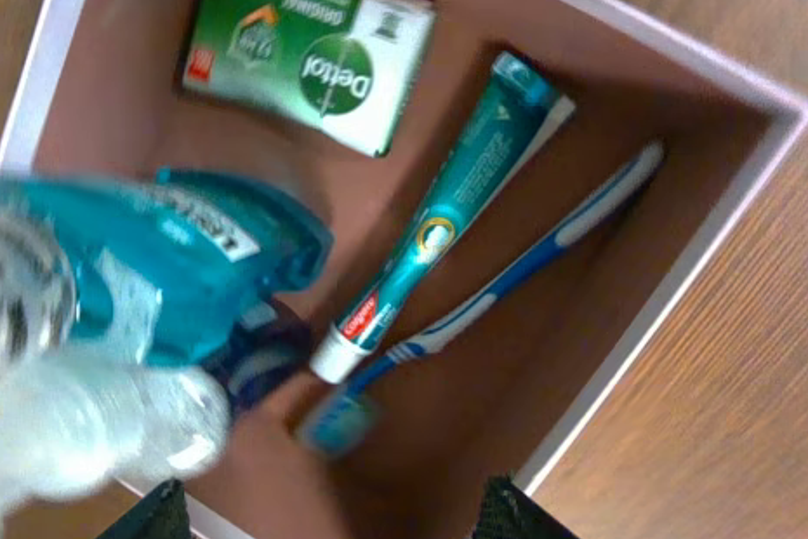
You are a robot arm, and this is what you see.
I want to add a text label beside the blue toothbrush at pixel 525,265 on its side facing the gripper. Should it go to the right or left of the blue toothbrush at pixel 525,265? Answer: Left.
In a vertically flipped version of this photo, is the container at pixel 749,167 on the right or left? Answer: Right.
